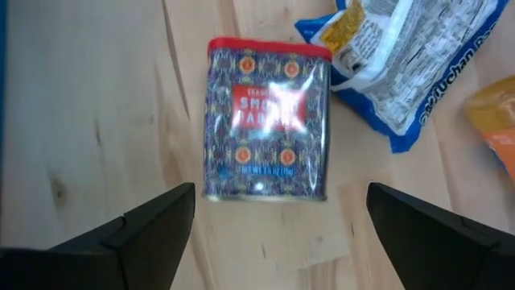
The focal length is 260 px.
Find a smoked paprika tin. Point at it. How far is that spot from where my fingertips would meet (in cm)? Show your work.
Where the fingertips would meet: pixel (283, 193), depth ≈ 11.0 cm
Smoked paprika tin: pixel (267, 131), depth ≈ 13.0 cm
Forward = object depth − fingertip depth = 13.0 − 11.0 = 2.0 cm
Right of the fingertips ≈ -0.6 cm
Down from the fingertips ≈ -2.7 cm
Straight-line distance = √(forward² + right² + down²) = √(2.0² + (-0.6)² + (-2.7)²) = 3.4 cm
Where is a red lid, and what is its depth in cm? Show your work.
Location: (228, 43)
Opposite edges: (209, 43), (330, 53)
Size in the image = √((330 − 209)² + (53 − 43)²) = 121 px
Real size ≈ 6.2 cm
Depth = focal length × real size ÷ size in the image = 260 × 6.2 ÷ 121 = 13.3 cm
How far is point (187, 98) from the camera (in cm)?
16.7
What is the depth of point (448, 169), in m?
0.195
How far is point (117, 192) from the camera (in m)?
0.159
